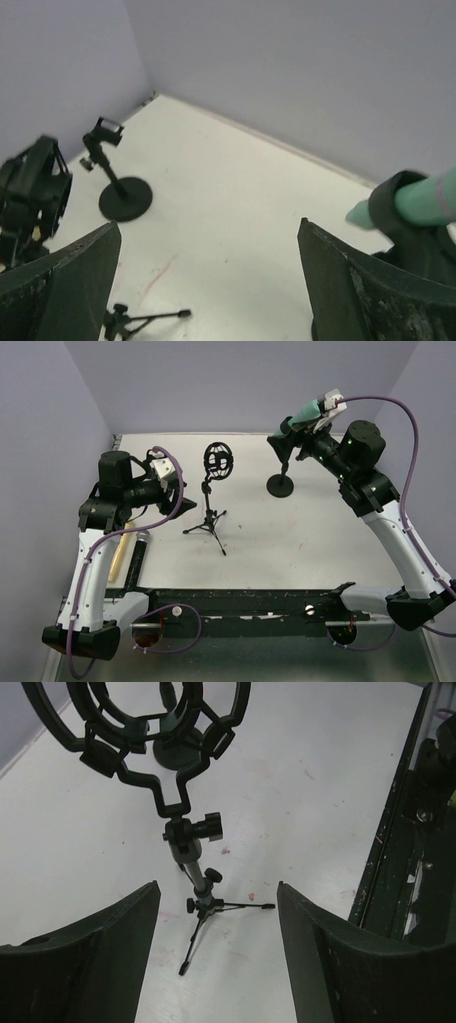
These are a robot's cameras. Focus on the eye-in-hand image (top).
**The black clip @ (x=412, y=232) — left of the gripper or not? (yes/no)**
No.

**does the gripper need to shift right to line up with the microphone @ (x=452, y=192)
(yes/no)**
Yes.

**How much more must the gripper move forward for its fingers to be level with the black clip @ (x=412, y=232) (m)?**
0.052 meters from the fingertips.

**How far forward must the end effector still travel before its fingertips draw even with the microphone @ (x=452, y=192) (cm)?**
4.6 centimeters from the fingertips.

